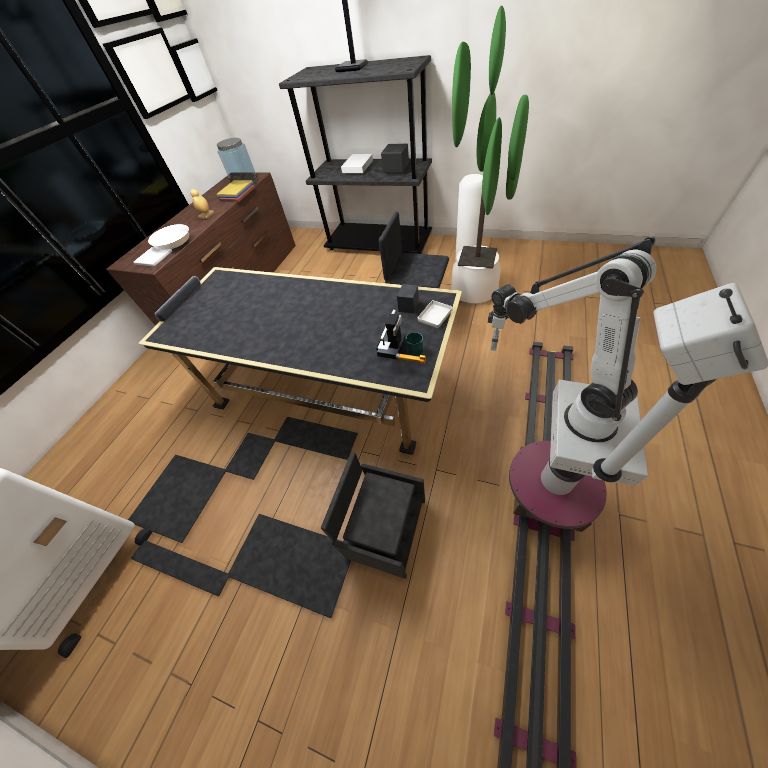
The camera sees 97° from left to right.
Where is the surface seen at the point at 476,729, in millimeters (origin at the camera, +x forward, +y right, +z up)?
(1459, 398, -1487)

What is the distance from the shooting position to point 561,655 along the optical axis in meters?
1.542

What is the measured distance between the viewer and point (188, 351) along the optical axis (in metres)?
2.083

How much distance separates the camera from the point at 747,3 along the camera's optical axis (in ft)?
6.948

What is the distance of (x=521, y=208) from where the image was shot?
3.435 metres

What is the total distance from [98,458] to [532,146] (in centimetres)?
441.0

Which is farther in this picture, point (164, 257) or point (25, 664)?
point (164, 257)

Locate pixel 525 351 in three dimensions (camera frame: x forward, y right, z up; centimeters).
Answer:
(270.4, 112.8, 25.9)

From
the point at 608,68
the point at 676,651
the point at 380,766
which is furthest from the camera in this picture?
the point at 608,68

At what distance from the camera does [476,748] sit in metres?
1.425

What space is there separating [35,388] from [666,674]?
4161 mm

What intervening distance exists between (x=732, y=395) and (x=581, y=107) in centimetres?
245.3

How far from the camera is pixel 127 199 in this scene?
2.826m

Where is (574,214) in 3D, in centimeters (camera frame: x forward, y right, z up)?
(333.1, 187.1, 166.5)

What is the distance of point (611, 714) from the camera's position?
4.720 feet

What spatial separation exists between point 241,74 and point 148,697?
480.4cm

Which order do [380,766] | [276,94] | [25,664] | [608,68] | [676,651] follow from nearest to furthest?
[380,766] → [676,651] → [25,664] → [608,68] → [276,94]

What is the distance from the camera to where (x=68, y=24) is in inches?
90.19

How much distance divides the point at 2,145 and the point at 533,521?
13.110 feet

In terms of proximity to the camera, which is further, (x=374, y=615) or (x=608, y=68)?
(x=608, y=68)

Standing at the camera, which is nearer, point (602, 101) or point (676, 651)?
point (676, 651)

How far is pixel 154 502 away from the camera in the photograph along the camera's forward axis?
2272 mm

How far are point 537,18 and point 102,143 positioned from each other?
3346 millimetres
